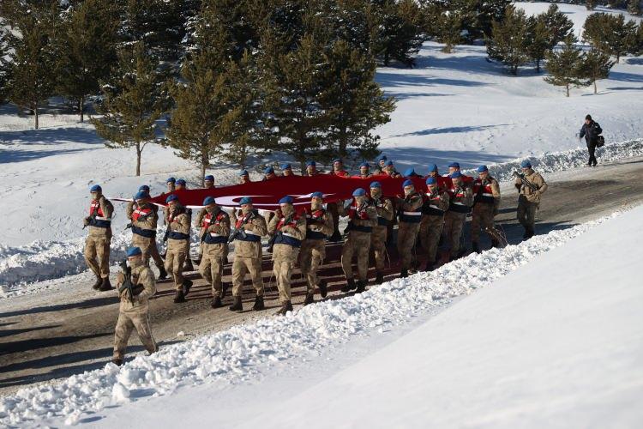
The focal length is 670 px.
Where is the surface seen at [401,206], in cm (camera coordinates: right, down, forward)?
(166, -17, 1384)

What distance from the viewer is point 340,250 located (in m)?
16.2

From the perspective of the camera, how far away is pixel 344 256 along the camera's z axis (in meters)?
12.7

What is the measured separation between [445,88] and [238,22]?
58.6 ft

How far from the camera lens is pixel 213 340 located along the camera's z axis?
8.59m

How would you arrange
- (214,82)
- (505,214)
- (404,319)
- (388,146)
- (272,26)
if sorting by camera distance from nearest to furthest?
(404,319) → (505,214) → (214,82) → (388,146) → (272,26)

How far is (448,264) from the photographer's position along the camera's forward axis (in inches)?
500

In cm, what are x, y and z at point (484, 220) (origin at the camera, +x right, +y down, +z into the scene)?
(372, 15, 1521)

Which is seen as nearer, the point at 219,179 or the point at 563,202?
the point at 563,202

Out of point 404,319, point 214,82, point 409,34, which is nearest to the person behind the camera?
point 404,319

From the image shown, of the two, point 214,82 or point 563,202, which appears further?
point 214,82

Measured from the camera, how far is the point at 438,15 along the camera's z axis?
66875 mm

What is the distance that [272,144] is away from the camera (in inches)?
962

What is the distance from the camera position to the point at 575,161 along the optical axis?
2611cm

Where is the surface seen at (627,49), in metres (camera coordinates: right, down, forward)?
(31.77, -17.11, 69.25)

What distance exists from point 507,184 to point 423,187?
359 inches

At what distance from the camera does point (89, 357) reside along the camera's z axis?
9.87m

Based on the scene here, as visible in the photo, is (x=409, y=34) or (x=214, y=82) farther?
(x=409, y=34)

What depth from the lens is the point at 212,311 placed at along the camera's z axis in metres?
12.0

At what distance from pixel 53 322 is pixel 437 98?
38459 millimetres

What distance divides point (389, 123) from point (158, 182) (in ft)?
58.1

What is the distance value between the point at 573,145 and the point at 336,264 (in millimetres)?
20441

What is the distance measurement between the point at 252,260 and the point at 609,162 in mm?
18986
